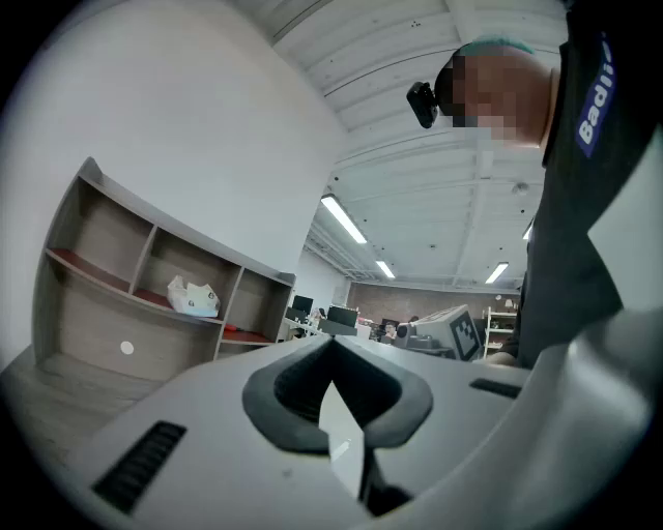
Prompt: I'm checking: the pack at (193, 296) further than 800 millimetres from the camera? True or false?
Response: False

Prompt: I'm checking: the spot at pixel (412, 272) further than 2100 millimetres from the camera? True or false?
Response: True

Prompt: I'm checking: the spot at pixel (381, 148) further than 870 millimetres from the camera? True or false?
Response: True

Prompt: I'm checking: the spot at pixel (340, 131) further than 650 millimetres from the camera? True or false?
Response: True

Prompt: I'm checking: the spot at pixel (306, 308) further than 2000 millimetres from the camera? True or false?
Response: True

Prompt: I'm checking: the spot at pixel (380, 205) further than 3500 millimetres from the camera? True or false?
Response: False

